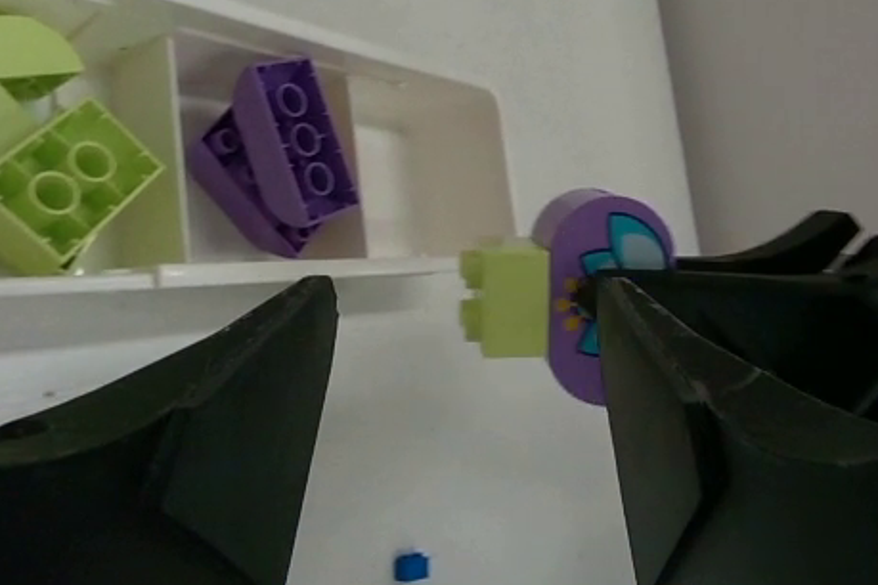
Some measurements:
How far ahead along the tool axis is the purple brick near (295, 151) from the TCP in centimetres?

around 11.6 cm

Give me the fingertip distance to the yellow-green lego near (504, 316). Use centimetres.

around 6.8 cm

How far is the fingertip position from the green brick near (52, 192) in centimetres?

around 14.4 cm

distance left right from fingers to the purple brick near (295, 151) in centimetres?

left: 7.4 cm

